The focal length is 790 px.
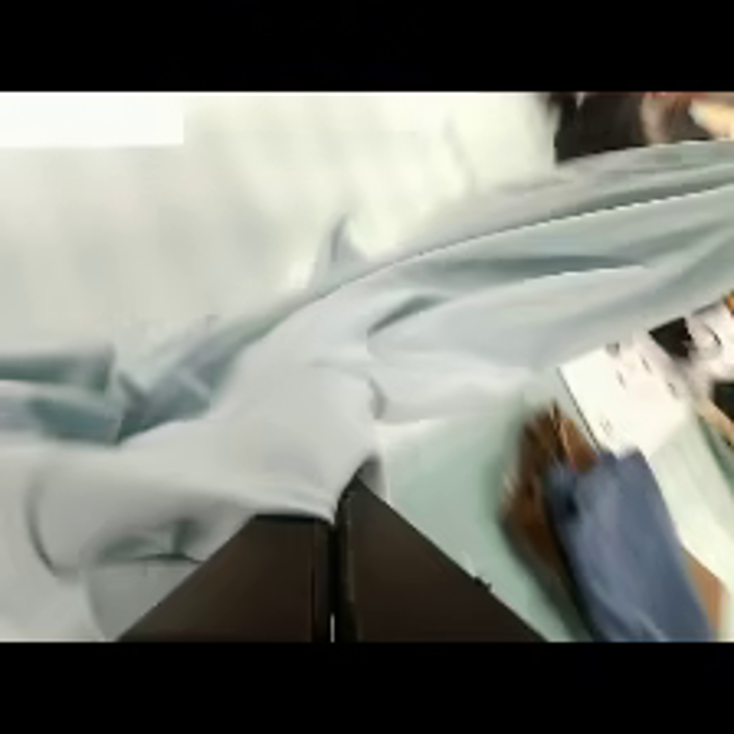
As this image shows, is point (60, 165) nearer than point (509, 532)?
Yes

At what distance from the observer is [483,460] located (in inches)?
30.91

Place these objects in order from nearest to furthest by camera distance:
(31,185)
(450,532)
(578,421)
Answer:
1. (31,185)
2. (450,532)
3. (578,421)

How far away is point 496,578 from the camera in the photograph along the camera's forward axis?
0.735m

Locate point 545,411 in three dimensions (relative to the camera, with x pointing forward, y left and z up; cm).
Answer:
(85.9, -22.2, -3.5)

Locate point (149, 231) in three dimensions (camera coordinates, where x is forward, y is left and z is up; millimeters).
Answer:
(573, 140, 108)

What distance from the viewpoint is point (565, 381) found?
3.032 feet

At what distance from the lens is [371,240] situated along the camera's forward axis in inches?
29.47

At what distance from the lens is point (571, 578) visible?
78.2 cm

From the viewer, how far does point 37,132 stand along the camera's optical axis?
0.527m

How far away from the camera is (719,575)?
39.52 inches

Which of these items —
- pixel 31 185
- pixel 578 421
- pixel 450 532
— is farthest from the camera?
pixel 578 421

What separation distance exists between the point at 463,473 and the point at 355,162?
0.318 metres

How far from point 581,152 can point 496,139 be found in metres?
0.163

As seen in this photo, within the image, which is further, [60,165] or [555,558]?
[555,558]

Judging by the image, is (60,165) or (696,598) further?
(696,598)

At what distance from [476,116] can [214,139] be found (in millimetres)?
442

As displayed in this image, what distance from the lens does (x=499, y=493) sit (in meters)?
0.784

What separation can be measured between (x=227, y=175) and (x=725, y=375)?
0.843m

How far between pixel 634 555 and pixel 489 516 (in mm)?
164

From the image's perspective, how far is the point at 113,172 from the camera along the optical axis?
55.8 centimetres

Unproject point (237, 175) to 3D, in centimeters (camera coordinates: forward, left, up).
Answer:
(64.4, 8.5, 16.7)

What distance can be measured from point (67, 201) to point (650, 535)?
0.647 metres
